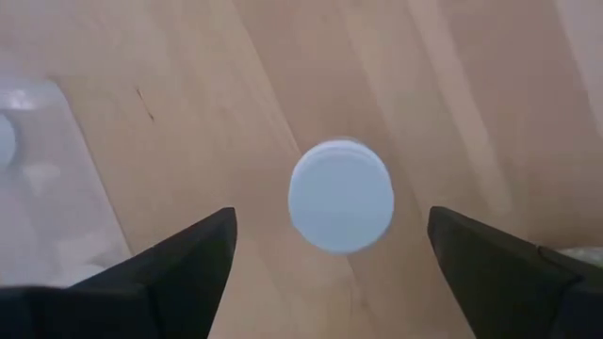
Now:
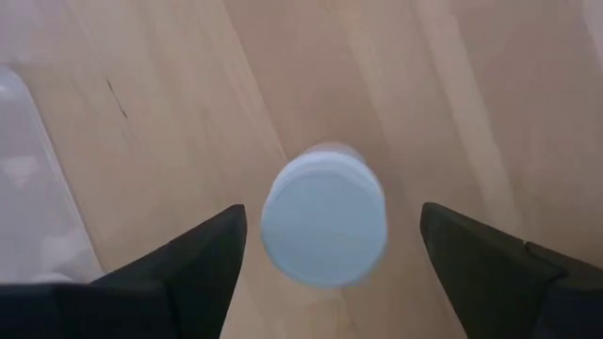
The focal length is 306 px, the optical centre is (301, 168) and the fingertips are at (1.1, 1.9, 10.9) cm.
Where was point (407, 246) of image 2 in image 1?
[414, 230]
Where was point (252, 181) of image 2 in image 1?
[269, 173]
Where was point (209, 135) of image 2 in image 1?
[229, 132]
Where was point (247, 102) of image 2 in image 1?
[262, 101]
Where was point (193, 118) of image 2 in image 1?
[214, 117]
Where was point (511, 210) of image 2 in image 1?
[504, 195]
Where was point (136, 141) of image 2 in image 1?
[162, 141]
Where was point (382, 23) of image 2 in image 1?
[382, 26]
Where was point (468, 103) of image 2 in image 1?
[461, 98]
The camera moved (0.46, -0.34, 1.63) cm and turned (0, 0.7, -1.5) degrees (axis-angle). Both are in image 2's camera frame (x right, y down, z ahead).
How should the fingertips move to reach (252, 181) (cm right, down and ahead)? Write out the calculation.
Match in image 1: (269, 173)
Lens distortion: small
Without the rotation = (269, 173) rotated by (0, -0.7, 1.5) degrees = (265, 172)
Parallax in x = 265 − 252 = 13 px
Pixels from centre = 265 − 301 = -36 px
Depth = (focal length × move right − pixels from centre × move ahead) ÷ parallax = (306 × 0.46 − (-36) × 1.63) ÷ 13 = (140.76 − (-58.68)) ÷ 13 = 199.44 ÷ 13 = 15.3 cm
Right of the camera = (x − centre x) × depth ÷ focal length = (252 − 301) × 15.3 ÷ 306 = -2.5 cm
Down from the camera = (y − centre y) × depth ÷ focal length = (181 − 168) × 15.3 ÷ 306 = 0.7 cm
Offset = (right, down, depth) − fingertips = (-2.5, 0.7, 15.3) − (1.1, 1.9, 10.9) = (-3.6, -1.2, 4.4) cm
Would the fingertips close on that exact spot? no
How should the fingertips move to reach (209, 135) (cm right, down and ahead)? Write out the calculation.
Match in image 1: (229, 132)
Lens distortion: small
Without the rotation = (229, 132) rotated by (0, -0.7, 1.5) degrees = (226, 130)
Parallax in x = 226 − 209 = 17 px
Pixels from centre = 226 − 301 = -75 px
Depth = (focal length × move right − pixels from centre × move ahead) ÷ parallax = (306 × 0.46 − (-75) × 1.63) ÷ 17 = (140.76 − (-122.25)) ÷ 17 = 263.01 ÷ 17 = 15.5 cm
Right of the camera = (x − centre x) × depth ÷ focal length = (209 − 301) × 15.5 ÷ 306 = -4.7 cm
Down from the camera = (y − centre y) × depth ÷ focal length = (135 − 168) × 15.5 ÷ 306 = -1.7 cm
Offset = (right, down, depth) − fingertips = (-4.7, -1.7, 15.5) − (1.1, 1.9, 10.9) = (-5.8, -3.6, 4.6) cm
Would the fingertips close on that exact spot? no
